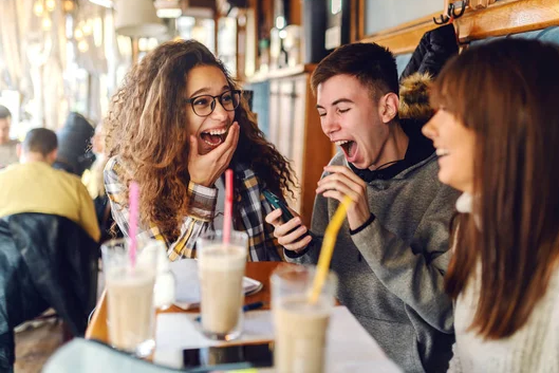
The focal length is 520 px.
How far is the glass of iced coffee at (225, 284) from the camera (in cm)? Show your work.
Opposite edges: (220, 232), (220, 339)
Actual size ≈ 20.6 cm
Size in the image = 339 - 232 = 107 px
Distance = focal length × actual size / size in the image = 520 × 20.6 / 107 = 100.1 cm
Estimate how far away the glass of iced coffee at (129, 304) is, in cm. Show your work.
Opposite edges: (140, 237), (140, 357)
Actual size ≈ 21.6 cm
Size in the image = 357 - 237 = 120 px
Distance = focal length × actual size / size in the image = 520 × 21.6 / 120 = 93.6 cm
